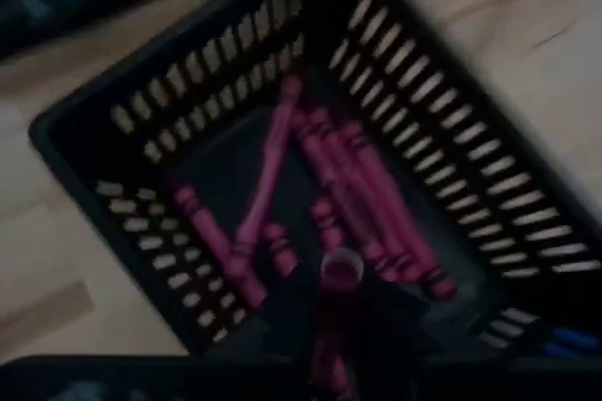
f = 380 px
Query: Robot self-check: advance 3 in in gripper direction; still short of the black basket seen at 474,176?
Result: no
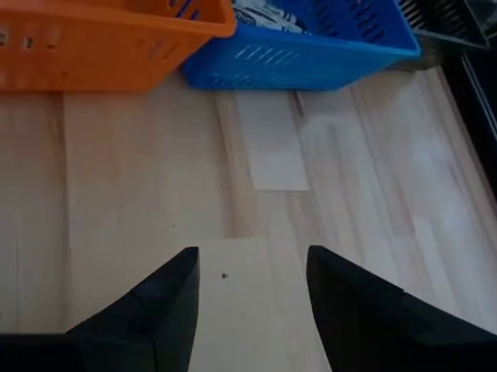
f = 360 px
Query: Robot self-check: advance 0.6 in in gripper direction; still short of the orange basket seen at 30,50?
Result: yes
